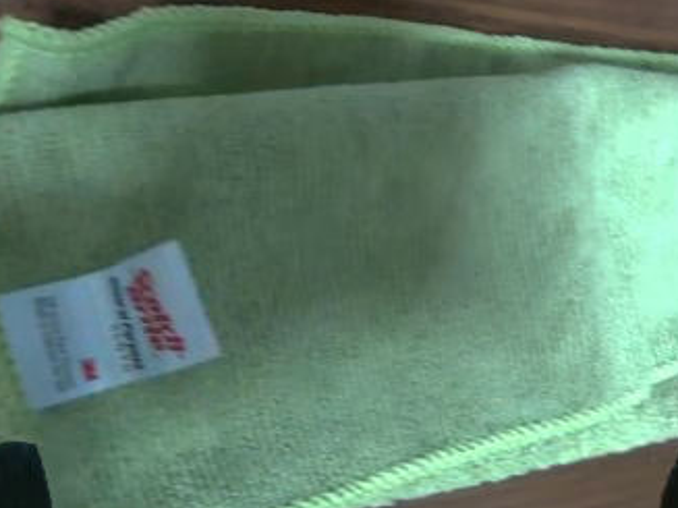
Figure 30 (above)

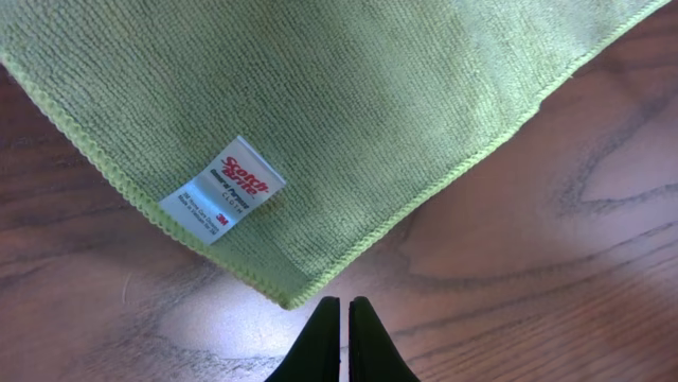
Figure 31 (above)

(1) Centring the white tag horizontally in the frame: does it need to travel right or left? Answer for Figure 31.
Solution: Right
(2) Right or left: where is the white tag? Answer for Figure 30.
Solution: Left
